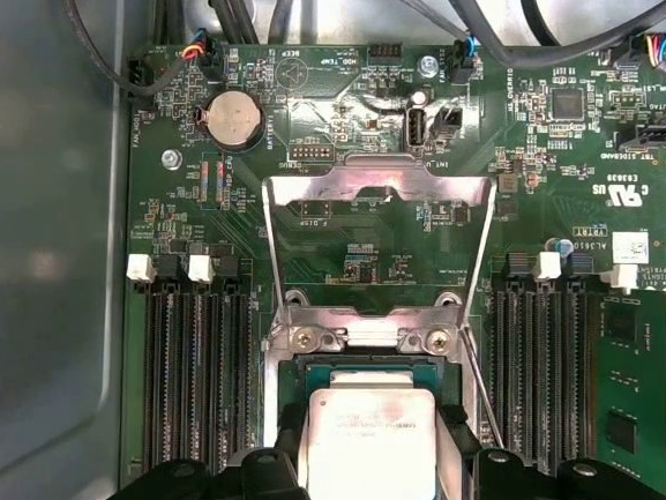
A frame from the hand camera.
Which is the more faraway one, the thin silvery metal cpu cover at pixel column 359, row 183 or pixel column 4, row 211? the thin silvery metal cpu cover at pixel column 359, row 183
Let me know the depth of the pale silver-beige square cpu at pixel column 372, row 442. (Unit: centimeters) 15.6 cm
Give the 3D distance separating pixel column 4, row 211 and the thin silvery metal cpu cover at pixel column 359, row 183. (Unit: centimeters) 10.5 cm
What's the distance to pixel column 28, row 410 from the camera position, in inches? 4.9 in
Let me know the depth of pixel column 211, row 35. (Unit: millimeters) 188 mm
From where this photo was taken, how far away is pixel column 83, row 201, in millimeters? 149 mm
